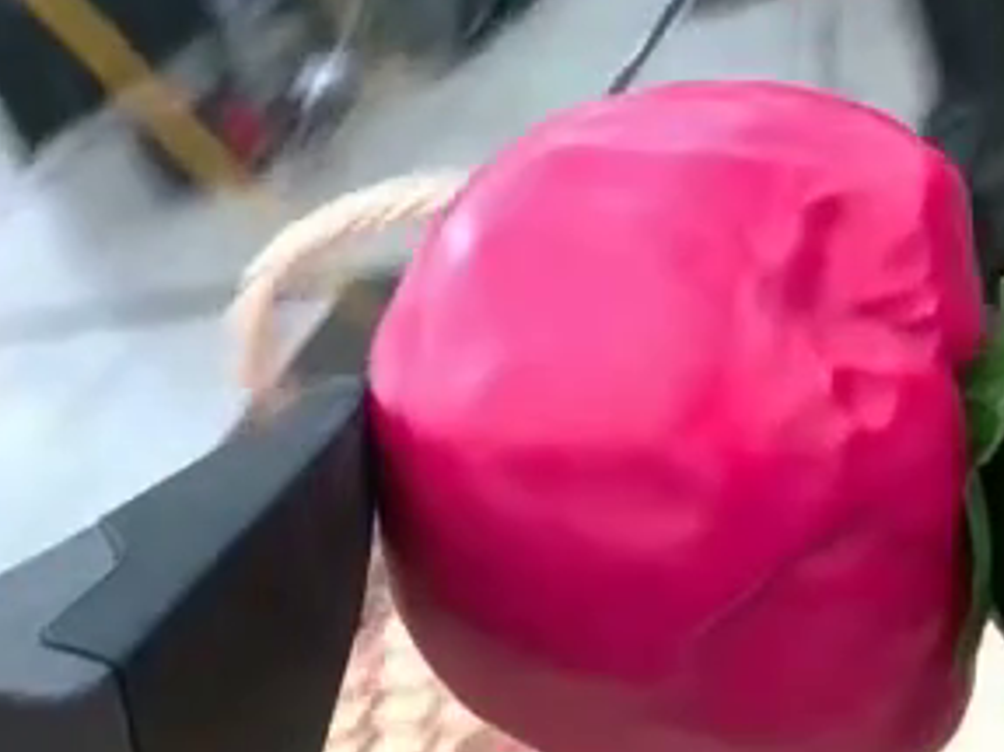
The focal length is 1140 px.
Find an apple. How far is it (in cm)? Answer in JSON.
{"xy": [676, 428], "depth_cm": 8.8}
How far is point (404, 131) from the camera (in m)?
4.41
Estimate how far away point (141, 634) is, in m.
0.06
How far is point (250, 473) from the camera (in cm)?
8.4
